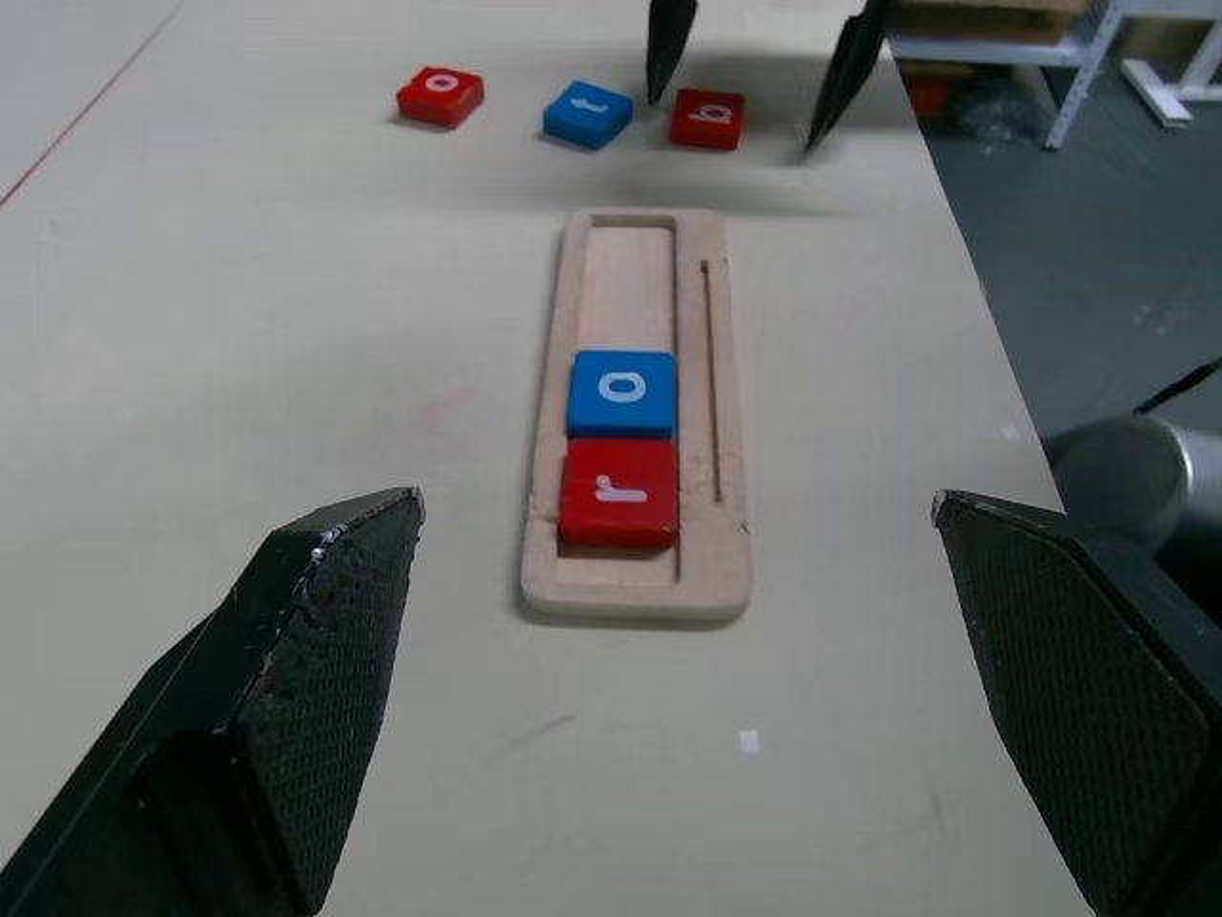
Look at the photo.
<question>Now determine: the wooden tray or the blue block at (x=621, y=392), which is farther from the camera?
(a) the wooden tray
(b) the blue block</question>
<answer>a</answer>
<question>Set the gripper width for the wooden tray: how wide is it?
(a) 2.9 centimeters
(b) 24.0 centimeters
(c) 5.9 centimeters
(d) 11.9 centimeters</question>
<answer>c</answer>
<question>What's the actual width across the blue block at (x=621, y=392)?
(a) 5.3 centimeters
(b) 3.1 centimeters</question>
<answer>b</answer>
